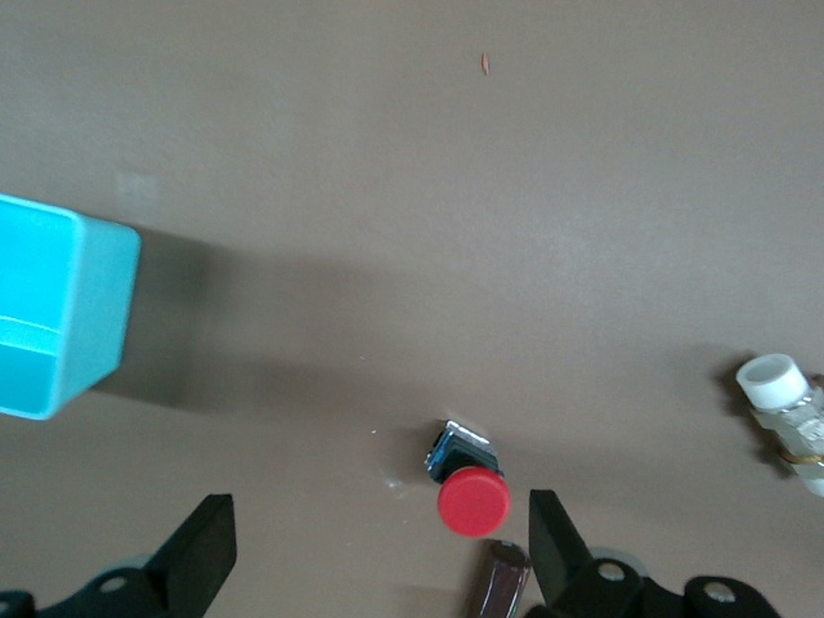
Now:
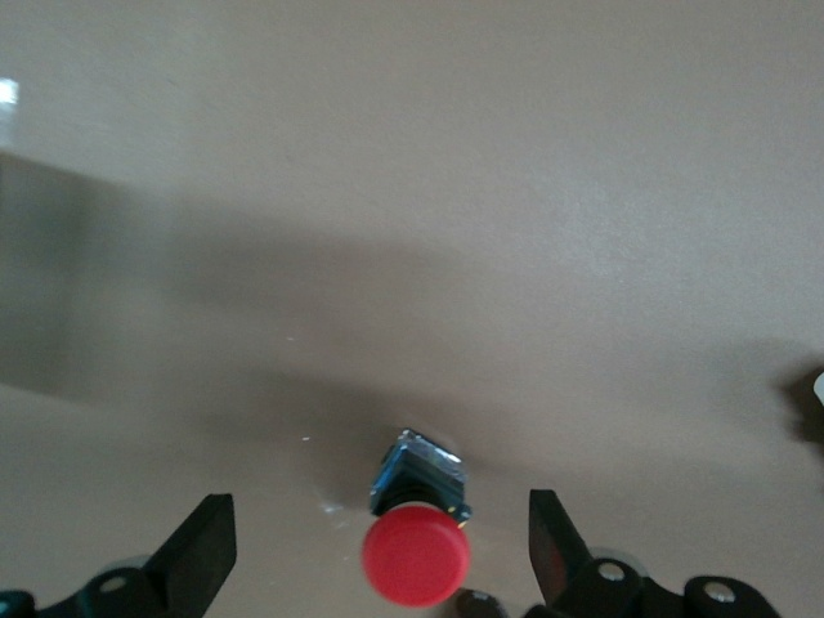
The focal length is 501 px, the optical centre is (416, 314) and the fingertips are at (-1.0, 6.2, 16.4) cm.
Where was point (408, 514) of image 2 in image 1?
[466, 475]
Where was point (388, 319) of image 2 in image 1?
[432, 340]
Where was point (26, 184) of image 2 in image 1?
[162, 251]
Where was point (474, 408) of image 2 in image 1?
[497, 403]
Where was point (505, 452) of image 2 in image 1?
[521, 434]
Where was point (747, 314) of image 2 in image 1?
[689, 327]
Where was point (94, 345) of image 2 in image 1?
[211, 368]
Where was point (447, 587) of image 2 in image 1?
[497, 521]
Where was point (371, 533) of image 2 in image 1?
[442, 488]
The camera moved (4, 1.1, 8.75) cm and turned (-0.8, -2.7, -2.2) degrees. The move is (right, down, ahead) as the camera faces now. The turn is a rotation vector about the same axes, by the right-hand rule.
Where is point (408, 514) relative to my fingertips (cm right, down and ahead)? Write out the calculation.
Match in image 1: (466, 475)
Lens distortion: small
Without the rotation = (466, 475) rotated by (0.8, 2.7, 2.2) degrees = (484, 470)
Disparity in x = 484 - 408 = 76 px
Pixels from centre = 484 - 416 = 68 px
Depth = (focal length × move right - pixels from centre × move ahead) / disparity = (501 × 4 - 68 × 8.75) / 76 = (2004 - 595) / 76 = 1409 / 76 = 18.5 cm
Right of the camera = (x - centre x) × depth / focal length = (408 - 416) × 18.5 / 501 = -0.3 cm
Down from the camera = (y - centre y) × depth / focal length = (514 - 314) × 18.5 / 501 = 7.4 cm
Offset = (right, down, depth) - fingertips = (-0.3, 7.4, 18.5) - (-1.0, 6.2, 16.4) = (0.7, 1.2, 2.1) cm
Between the fingers? no
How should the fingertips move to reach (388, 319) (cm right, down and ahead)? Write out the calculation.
Match in image 1: (432, 340)
Lens distortion: small
Without the rotation = (432, 340) rotated by (0.8, 2.7, 2.2) degrees = (455, 334)
Disparity in x = 455 - 388 = 67 px
Pixels from centre = 455 - 416 = 39 px
Depth = (focal length × move right - pixels from centre × move ahead) / disparity = (501 × 4 - 39 × 8.75) / 67 = (2004 - 341.25) / 67 = 1662.75 / 67 = 24.8 cm
Right of the camera = (x - centre x) × depth / focal length = (388 - 416) × 24.8 / 501 = -1.4 cm
Down from the camera = (y - centre y) × depth / focal length = (319 - 314) × 24.8 / 501 = 0.2 cm
Offset = (right, down, depth) - fingertips = (-1.4, 0.2, 24.8) - (-1.0, 6.2, 16.4) = (-0.4, -6.0, 8.4) cm
Between the fingers? no
